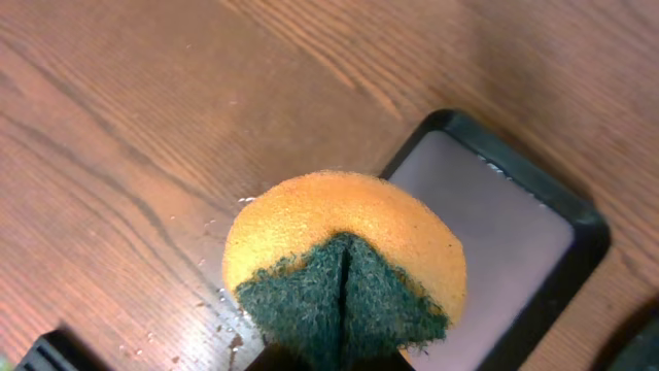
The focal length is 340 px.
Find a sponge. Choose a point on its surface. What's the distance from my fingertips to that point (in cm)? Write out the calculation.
Where the fingertips would meet: pixel (328, 304), depth ≈ 9.5 cm
Sponge: pixel (344, 268), depth ≈ 7.0 cm
Forward = object depth − fingertip depth = 7.0 − 9.5 = -2.5 cm
Right of the fingertips ≈ 0.4 cm
Down from the fingertips ≈ -1.6 cm
Total distance = √(forward² + right² + down²) = √((-2.5)² + 0.4² + (-1.6)²) = 3.0 cm
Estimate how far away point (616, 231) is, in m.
0.311
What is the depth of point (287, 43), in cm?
36.7
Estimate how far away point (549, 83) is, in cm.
33.4
